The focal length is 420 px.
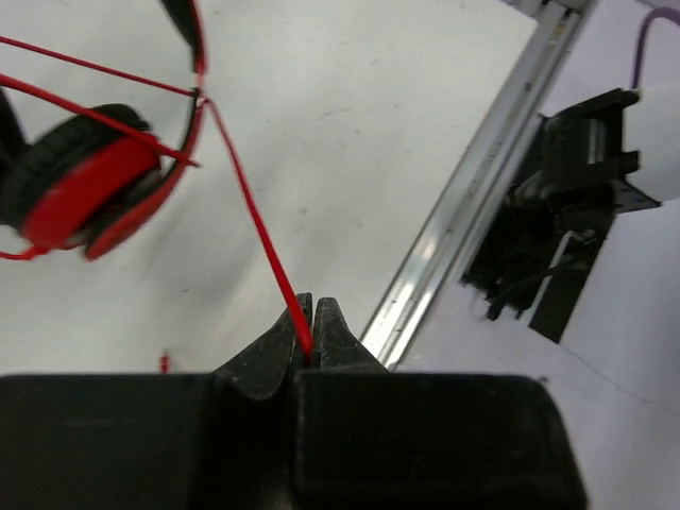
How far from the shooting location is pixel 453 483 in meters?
0.029

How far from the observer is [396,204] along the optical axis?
412 millimetres

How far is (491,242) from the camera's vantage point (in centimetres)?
40.7

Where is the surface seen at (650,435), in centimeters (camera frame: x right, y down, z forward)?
(29.9, 16.5, 38.8)

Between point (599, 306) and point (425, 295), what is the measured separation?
17.8 centimetres

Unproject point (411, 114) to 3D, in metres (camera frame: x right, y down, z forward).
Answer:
(0.083, -0.150, 0.431)

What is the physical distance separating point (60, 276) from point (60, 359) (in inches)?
2.92

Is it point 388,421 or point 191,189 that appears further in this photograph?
point 191,189

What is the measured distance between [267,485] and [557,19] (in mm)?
592

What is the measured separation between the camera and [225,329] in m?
0.378

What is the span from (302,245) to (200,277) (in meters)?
0.099

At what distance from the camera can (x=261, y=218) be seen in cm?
40.0

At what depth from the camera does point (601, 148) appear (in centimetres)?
27.8

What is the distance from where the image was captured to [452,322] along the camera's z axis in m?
0.393

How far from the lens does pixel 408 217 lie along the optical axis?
1.346 feet

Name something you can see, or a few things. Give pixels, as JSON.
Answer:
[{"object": "cable", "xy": [267, 243]}]

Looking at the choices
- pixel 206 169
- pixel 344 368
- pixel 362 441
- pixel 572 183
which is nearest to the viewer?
pixel 362 441

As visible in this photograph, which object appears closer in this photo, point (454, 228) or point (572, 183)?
point (572, 183)
